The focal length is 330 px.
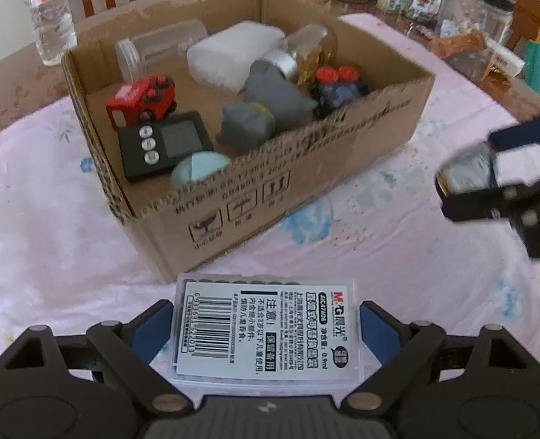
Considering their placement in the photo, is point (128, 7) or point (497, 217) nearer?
point (497, 217)

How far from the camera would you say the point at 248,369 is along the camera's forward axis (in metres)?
0.130

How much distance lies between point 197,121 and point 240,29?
12.4 centimetres

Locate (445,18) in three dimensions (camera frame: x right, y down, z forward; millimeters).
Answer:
(259, -298, 371)

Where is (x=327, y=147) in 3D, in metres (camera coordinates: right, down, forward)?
(0.035, -0.044, 0.200)

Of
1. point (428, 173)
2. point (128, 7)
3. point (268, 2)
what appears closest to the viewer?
point (428, 173)

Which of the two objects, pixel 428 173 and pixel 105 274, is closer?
pixel 105 274

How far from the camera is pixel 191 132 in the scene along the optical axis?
245mm

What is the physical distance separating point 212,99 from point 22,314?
239 mm

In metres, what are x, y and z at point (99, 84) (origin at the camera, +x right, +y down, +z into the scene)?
(-0.181, -0.146, 0.299)

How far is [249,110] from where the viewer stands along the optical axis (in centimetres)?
21.3

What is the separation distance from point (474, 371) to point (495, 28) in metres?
0.468

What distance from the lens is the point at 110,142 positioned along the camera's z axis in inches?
9.93

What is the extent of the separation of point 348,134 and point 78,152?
0.778 feet

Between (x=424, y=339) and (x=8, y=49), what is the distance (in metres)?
1.363

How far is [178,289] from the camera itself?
148 mm

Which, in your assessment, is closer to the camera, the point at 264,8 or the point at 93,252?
the point at 93,252

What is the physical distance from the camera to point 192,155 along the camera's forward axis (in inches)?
8.58

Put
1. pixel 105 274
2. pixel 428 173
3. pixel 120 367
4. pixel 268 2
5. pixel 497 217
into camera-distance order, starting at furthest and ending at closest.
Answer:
pixel 268 2 > pixel 428 173 > pixel 105 274 > pixel 497 217 > pixel 120 367

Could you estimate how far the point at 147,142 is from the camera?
9.17 inches

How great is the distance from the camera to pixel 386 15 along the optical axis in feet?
1.600

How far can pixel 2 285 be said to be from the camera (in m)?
0.187

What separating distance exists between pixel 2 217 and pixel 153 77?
0.186 metres
